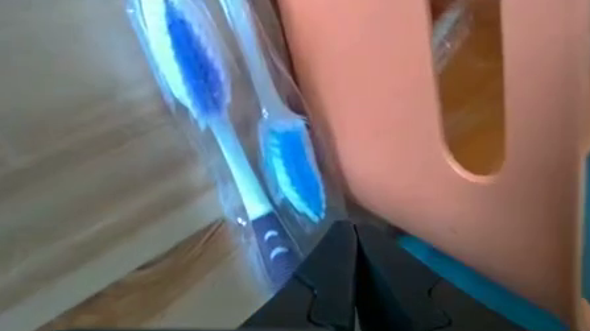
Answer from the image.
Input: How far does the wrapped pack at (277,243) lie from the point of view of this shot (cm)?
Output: 13.3 cm
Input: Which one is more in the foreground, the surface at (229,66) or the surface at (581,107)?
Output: the surface at (581,107)
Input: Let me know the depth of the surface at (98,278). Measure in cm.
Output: 10.3 cm
